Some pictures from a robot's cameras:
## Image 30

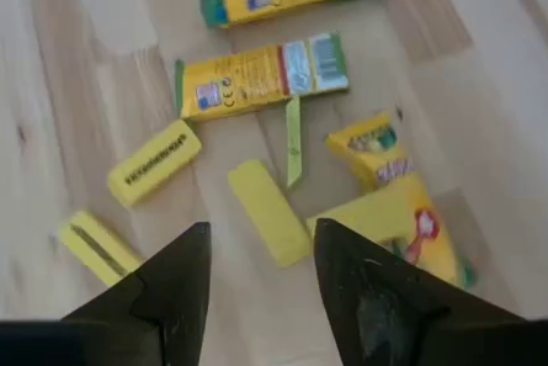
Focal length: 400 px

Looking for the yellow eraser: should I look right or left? left
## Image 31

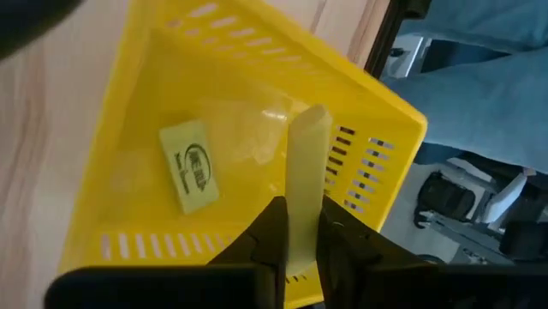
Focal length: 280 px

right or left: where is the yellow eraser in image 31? left
